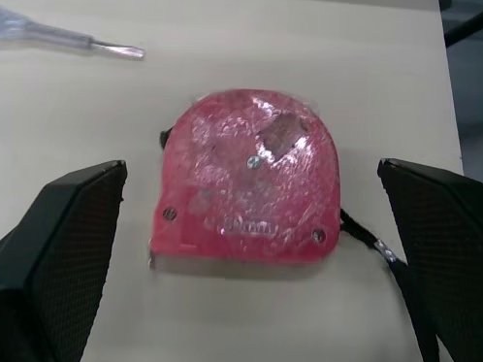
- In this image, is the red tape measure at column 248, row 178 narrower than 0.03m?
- No
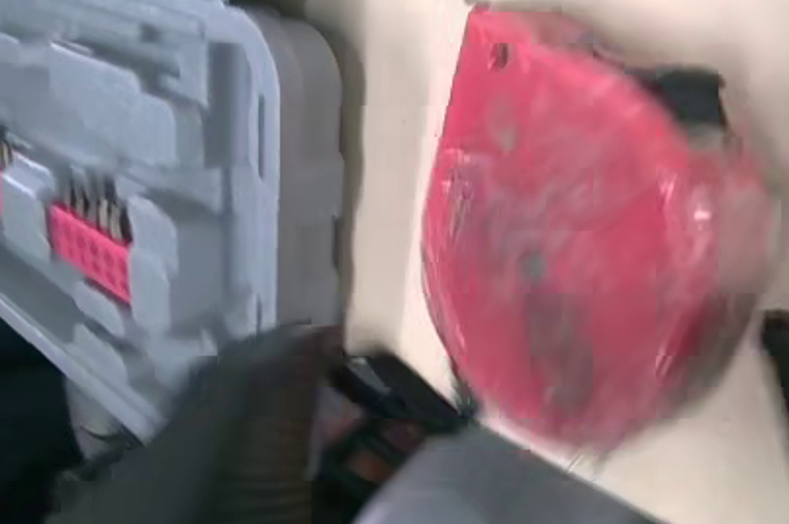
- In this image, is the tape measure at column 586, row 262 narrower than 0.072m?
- Yes
